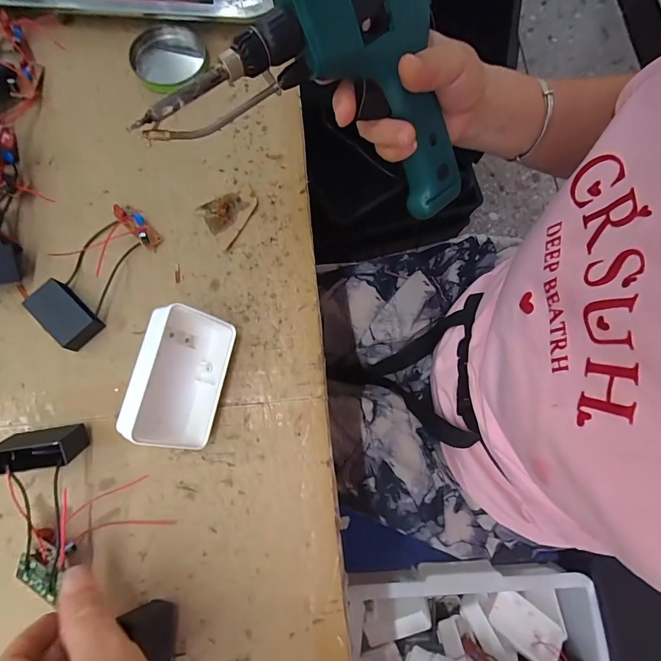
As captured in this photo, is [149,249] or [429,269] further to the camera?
[429,269]

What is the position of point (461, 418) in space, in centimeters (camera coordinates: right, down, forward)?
(12.8, 8.7, 37.5)

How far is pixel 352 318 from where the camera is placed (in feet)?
1.61

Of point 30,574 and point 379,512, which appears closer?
point 30,574

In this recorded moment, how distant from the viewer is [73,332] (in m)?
0.27

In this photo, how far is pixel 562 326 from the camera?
0.23m

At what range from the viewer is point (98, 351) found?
290 mm

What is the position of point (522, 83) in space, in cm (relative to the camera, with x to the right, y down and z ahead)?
(14.7, -19.0, 29.6)

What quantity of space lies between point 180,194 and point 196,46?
0.16 meters

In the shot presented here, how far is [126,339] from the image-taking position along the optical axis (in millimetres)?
292

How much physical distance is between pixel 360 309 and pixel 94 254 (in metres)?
0.29

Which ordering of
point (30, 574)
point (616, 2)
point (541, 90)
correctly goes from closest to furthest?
point (30, 574), point (541, 90), point (616, 2)

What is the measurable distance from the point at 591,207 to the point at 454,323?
0.662 feet

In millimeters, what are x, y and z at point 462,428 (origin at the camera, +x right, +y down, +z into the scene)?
(129, 97, 373)

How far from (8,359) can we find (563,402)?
0.38 meters

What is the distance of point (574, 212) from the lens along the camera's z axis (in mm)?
242

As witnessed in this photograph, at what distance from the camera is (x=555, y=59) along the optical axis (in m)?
1.36

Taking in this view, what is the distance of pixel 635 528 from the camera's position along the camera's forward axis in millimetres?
165

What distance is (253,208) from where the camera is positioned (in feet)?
1.05

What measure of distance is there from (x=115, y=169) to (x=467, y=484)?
45.1 cm

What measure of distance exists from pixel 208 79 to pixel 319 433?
8.94 inches

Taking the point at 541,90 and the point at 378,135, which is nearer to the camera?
the point at 378,135

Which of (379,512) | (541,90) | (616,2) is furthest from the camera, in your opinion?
(616,2)
